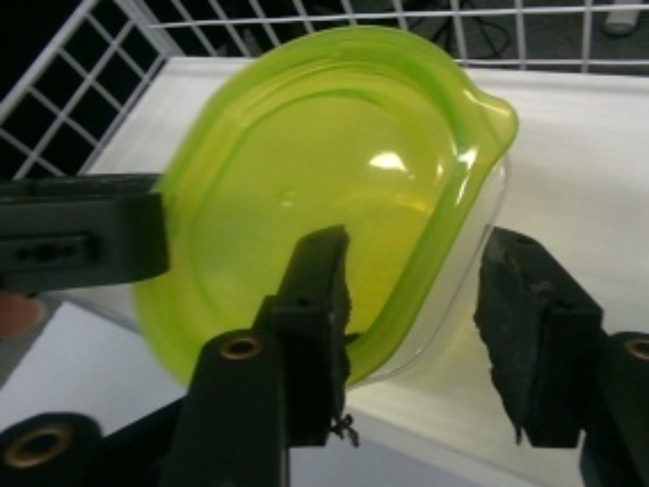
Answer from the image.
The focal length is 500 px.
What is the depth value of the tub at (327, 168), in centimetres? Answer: Close to 14.6 centimetres.
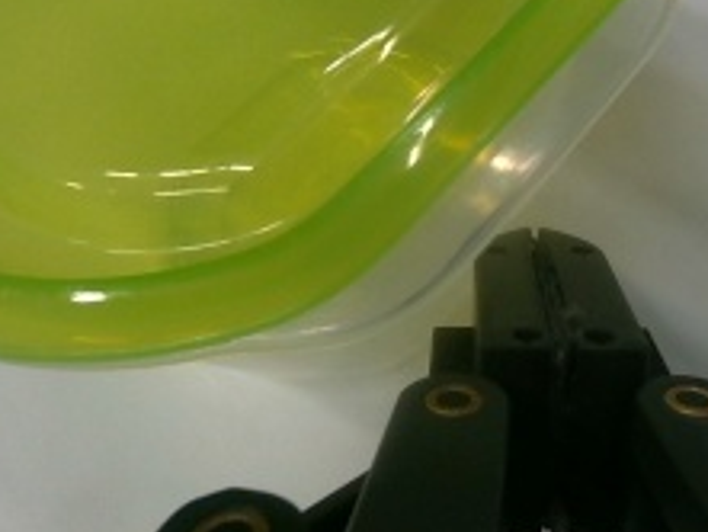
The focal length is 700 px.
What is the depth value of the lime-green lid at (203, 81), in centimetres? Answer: Close to 15.1 centimetres.
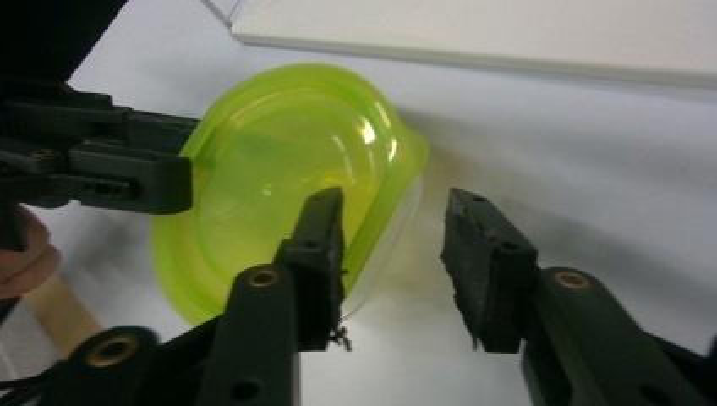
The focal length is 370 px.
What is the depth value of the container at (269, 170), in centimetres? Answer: Close to 13.9 centimetres.
